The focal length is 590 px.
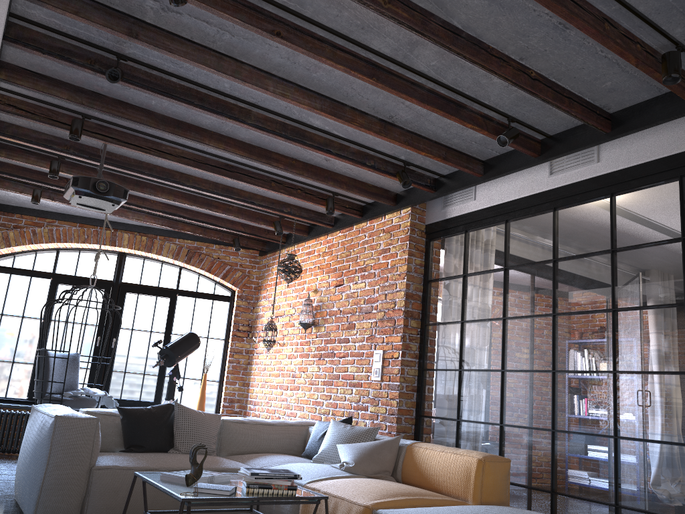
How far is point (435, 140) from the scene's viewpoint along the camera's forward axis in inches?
166

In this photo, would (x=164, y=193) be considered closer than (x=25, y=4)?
No

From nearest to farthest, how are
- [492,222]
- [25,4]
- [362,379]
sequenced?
1. [25,4]
2. [492,222]
3. [362,379]

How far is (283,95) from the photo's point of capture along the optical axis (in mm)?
3545

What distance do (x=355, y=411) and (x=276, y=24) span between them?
11.3 feet

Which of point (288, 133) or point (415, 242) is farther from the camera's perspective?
point (415, 242)

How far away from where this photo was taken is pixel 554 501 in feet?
12.1

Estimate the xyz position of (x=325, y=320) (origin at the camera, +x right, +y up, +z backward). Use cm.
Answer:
(-17, -60, -598)

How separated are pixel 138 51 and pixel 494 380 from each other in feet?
10.5

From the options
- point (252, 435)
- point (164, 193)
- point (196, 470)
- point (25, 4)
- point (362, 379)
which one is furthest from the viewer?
point (164, 193)

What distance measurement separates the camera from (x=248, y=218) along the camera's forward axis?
20.3 feet

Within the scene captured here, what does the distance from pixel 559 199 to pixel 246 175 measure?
2.53 metres

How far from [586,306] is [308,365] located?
309cm

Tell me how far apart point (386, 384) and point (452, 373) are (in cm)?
61

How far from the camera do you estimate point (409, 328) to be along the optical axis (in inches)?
196

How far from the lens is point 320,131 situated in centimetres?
420

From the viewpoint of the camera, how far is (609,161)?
382 centimetres

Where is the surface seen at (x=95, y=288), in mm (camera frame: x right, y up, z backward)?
(-2375, -262, -5699)

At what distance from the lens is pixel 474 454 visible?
12.0ft

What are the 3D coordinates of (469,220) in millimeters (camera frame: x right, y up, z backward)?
(1030, 326, -4794)

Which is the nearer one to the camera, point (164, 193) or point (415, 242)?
point (415, 242)

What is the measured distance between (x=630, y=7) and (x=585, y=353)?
2.03 metres

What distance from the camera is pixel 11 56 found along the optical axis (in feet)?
11.8
